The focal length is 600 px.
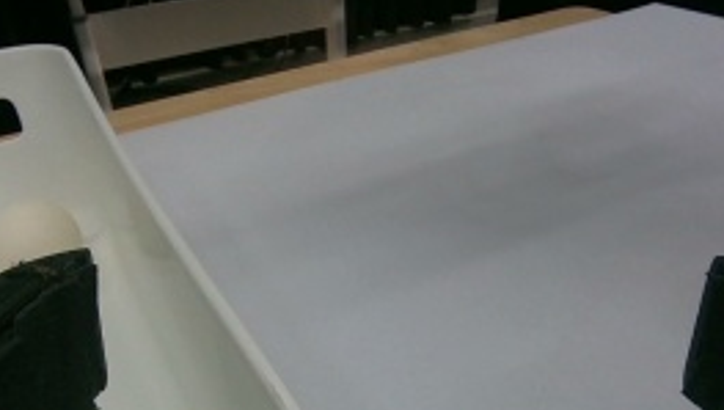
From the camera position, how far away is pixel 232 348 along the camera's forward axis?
11.9cm

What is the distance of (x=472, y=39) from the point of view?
2.128ft

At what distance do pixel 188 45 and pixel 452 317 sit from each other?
1714 mm

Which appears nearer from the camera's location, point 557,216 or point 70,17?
point 557,216

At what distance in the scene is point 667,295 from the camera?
270 millimetres

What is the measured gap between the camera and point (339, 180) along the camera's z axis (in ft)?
1.182

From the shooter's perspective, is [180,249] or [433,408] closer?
[180,249]

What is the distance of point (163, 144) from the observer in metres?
0.404

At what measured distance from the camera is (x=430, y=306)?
0.264 metres

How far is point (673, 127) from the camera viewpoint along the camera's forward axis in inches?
16.41

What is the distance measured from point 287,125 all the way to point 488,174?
14.9 cm

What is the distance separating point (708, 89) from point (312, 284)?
1.222ft

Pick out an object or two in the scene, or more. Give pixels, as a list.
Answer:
- bin (210, 337)

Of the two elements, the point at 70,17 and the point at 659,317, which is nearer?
the point at 659,317

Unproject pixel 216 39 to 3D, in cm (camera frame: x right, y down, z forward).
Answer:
(-44.2, -49.5, 181.8)

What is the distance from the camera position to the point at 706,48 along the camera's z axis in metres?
0.559

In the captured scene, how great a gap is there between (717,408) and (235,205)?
0.936 feet

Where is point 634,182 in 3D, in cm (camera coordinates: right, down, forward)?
(15.8, -1.2, 35.5)
